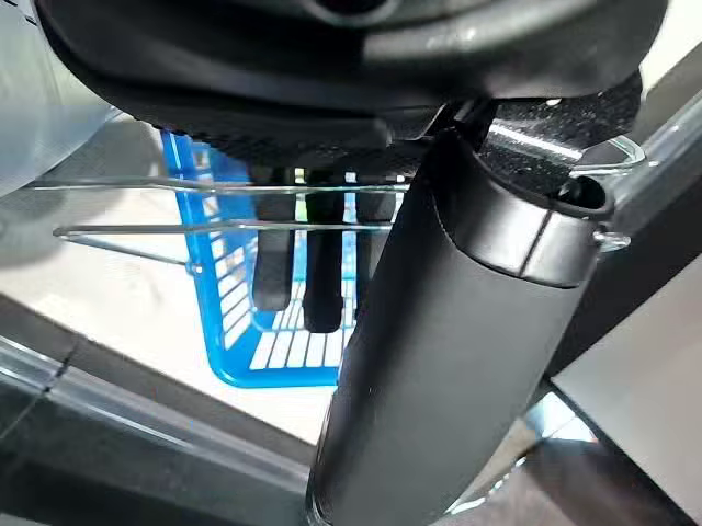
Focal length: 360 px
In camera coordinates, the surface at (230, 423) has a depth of seventy-five centimetres.
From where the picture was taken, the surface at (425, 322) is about seven centimetres away.
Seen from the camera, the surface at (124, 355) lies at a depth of sixty-six centimetres.
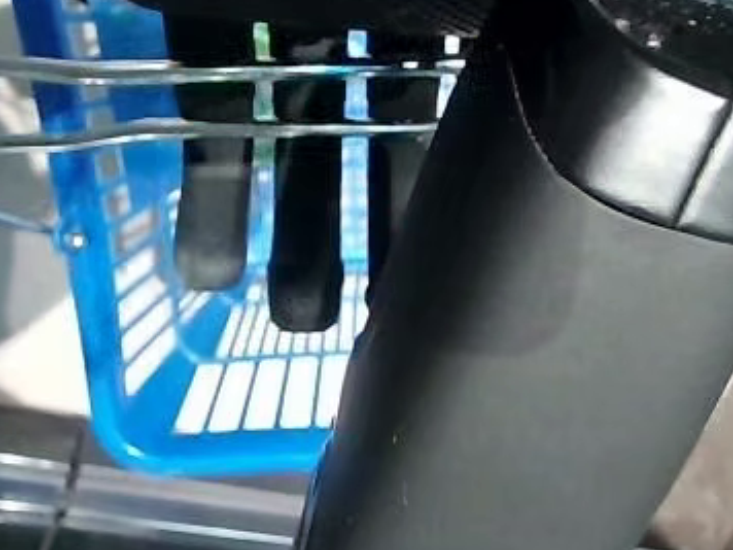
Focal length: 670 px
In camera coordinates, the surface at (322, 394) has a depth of thirty-seven centimetres.
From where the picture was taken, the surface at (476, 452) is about eight centimetres away.
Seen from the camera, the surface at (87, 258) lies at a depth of twenty-eight centimetres.
